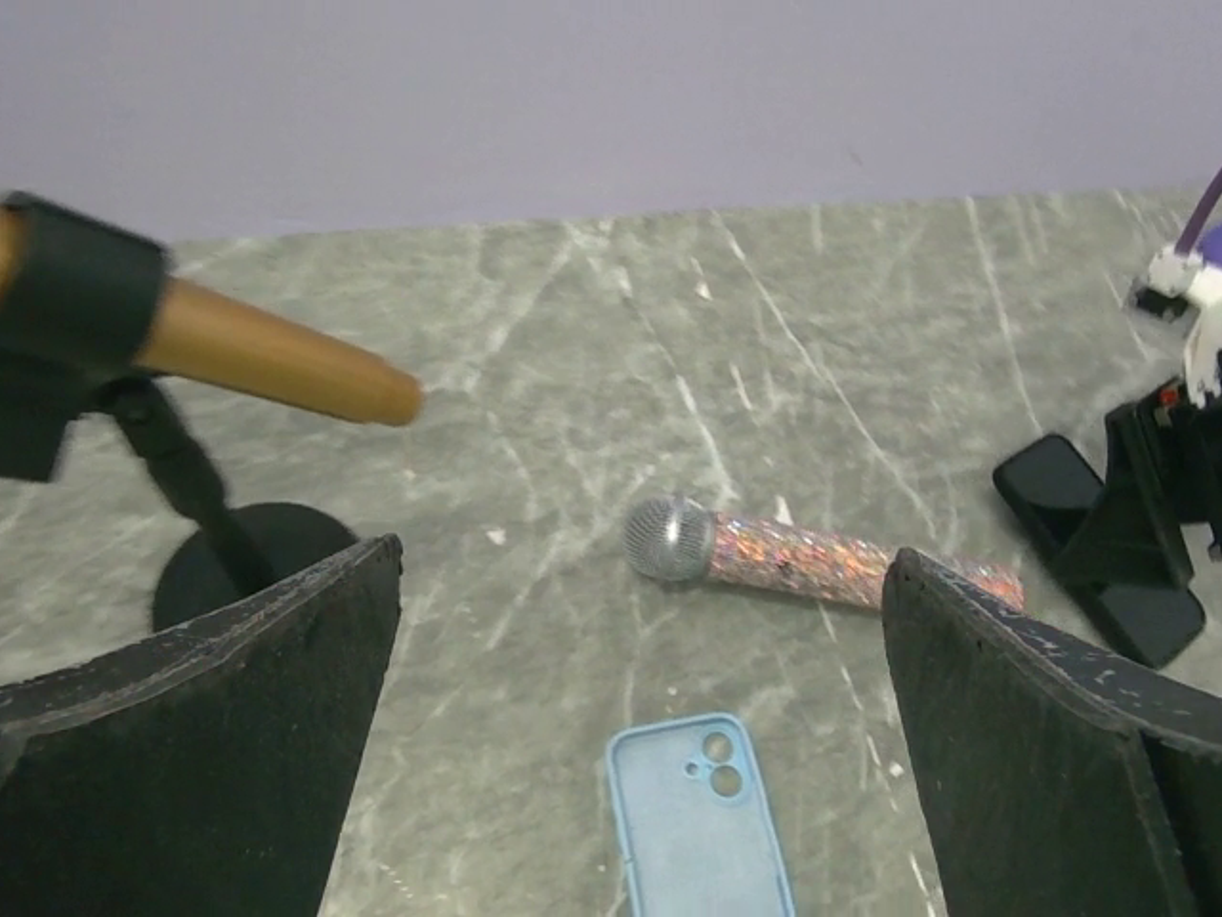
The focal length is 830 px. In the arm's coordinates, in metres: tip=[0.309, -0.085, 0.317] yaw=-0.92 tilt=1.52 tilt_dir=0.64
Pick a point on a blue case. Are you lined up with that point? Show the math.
Blue case: pixel (701, 851)
Going straight down, the gripper lands at: (564, 869)
Gap right in the image ≈ 0.066 m
Gap up in the image ≈ 0.010 m
Image right, in the arm's axes = (cos(yaw), sin(yaw)) = (cos(-0.92), sin(-0.92)) = (0.606, -0.796)
Image up, in the arm's axes = (-sin(yaw), cos(yaw)) = (0.796, 0.606)
Move = gap right × image right + gap up × image up = 0.066 × (0.606, -0.796) + 0.010 × (0.796, 0.606) = (0.048, -0.046) m
Goal = tip + move = (0.309, -0.085) + (0.048, -0.046) = (0.357, -0.131) m
Length of the move = √(0.048² + (-0.046)²) = 0.066 m
Lined up (within 0.02 m)? 0.066 ≥ 0.02, so no
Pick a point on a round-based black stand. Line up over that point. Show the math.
Round-based black stand: pixel (296, 535)
Going straight down, the gripper lands at: (564, 869)
Gap right in the image ≈ -0.161 m
Gap up in the image ≈ 0.158 m
Image right, in the arm's axes = (cos(yaw), sin(yaw)) = (cos(-0.92), sin(-0.92)) = (0.606, -0.796)
Image up, in the arm's axes = (-sin(yaw), cos(yaw)) = (0.796, 0.606)
Move = gap right × image right + gap up × image up = -0.161 × (0.606, -0.796) + 0.158 × (0.796, 0.606) = (0.028, 0.224) m
Goal = tip + move = (0.309, -0.085) + (0.028, 0.224) = (0.337, 0.139) m
Length of the move = √(0.028² + 0.224²) = 0.226 m
Lined up already (within 0.02 m)? 0.226 ≥ 0.02, so no
